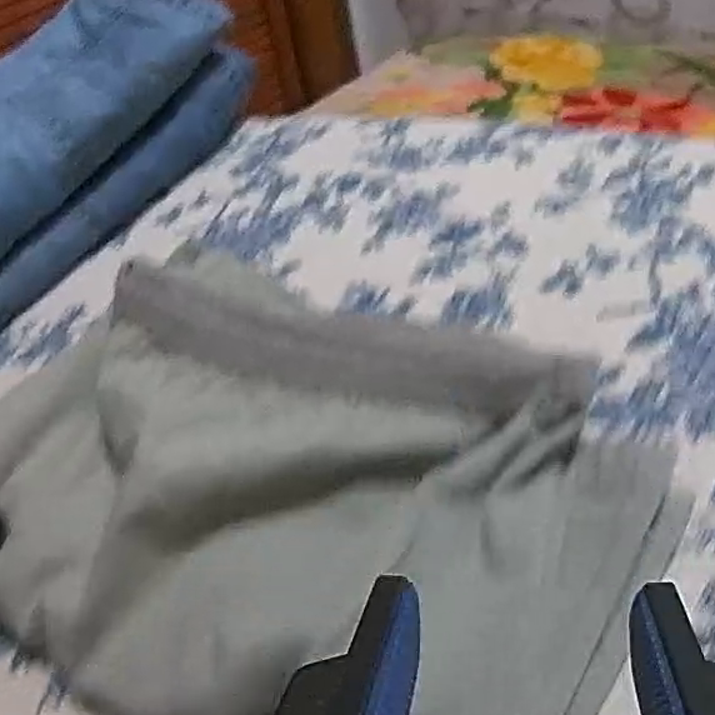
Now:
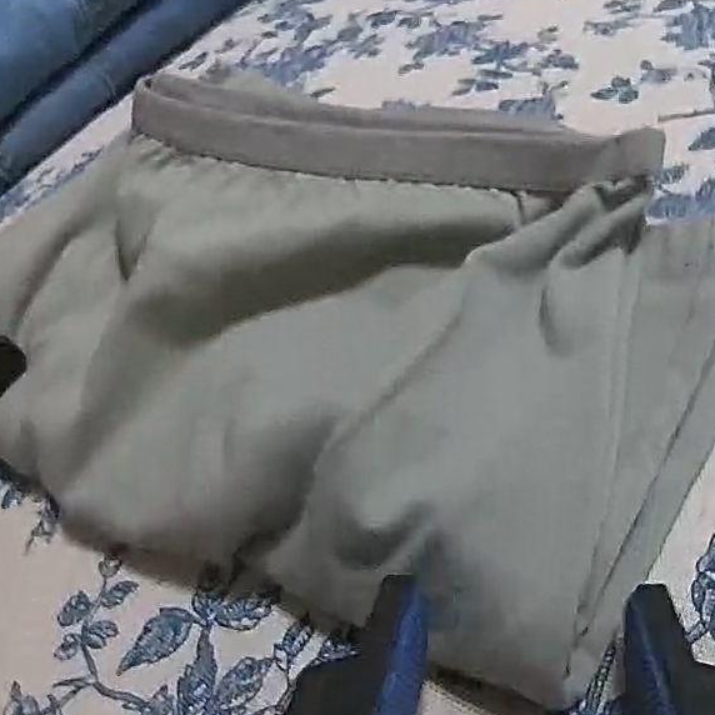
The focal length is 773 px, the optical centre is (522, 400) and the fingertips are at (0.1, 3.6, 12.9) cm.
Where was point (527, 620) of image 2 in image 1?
out of view
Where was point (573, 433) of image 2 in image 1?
[508, 649]
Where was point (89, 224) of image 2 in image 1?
[72, 406]
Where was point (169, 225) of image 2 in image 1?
[151, 430]
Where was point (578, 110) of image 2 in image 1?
[525, 304]
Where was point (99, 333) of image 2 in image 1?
[95, 533]
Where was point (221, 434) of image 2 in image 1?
[210, 636]
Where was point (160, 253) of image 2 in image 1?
[146, 464]
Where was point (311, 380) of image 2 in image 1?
[287, 596]
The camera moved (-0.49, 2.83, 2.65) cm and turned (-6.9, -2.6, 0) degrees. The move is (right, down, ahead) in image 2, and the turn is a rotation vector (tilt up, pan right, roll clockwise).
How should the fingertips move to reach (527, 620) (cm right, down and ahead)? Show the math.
Match in image 1: out of view, so can't triangulate
Depth ≈ 11.6 cm
Right of the camera = (x - centre x) × depth / focal length = (527 - 522) × 11.6 / 773 = 0.1 cm
Down from the camera = (y - centre y) × depth / focal length = (620 - 400) × 11.6 / 773 = 3.3 cm
Offset = (right, down, depth) - fingertips = (0.1, 3.3, 11.6) - (0.1, 3.6, 12.9) = (0.0, -0.3, -1.3) cm
Between the fingers? yes
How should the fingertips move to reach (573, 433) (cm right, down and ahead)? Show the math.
Match in image 1: (508, 649)
Lens distortion: too large to triangulate
Depth ≈ 14.0 cm
Right of the camera = (x - centre x) × depth / focal length = (573 - 522) × 14.0 / 773 = 0.9 cm
Down from the camera = (y - centre y) × depth / focal length = (433 - 400) × 14.0 / 773 = 0.6 cm
Offset = (right, down, depth) - fingertips = (0.9, 0.6, 14.0) - (0.1, 3.6, 12.9) = (0.8, -3.0, 1.1) cm
Between the fingers? no
